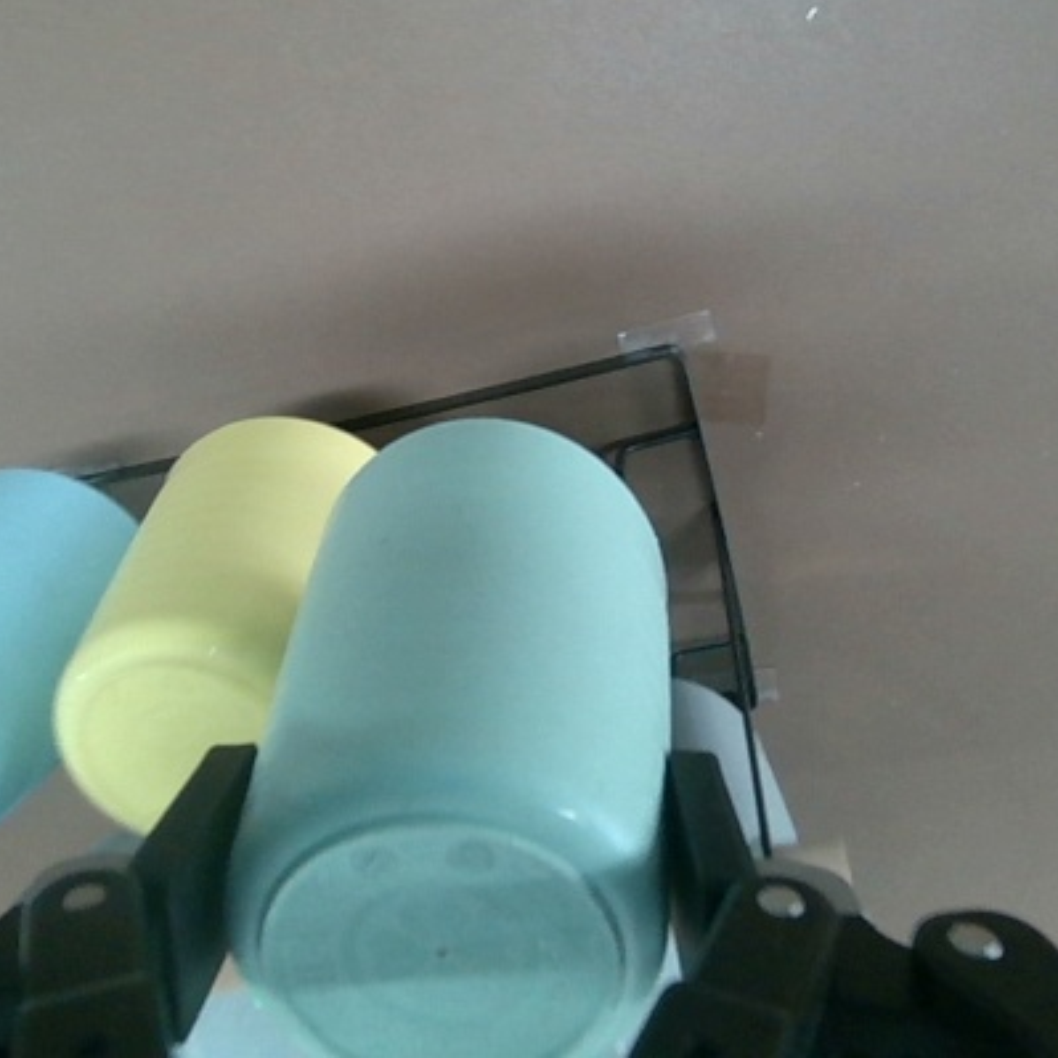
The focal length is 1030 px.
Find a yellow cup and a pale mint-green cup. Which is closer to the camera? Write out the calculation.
Yellow cup: pixel (168, 680), depth ≈ 21.1 cm
Pale mint-green cup: pixel (452, 892), depth ≈ 11.9 cm
Depths: 11.9 < 21.1
Answer: pale mint-green cup
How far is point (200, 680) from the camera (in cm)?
21.0
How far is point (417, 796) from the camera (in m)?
0.12
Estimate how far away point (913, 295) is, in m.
0.32
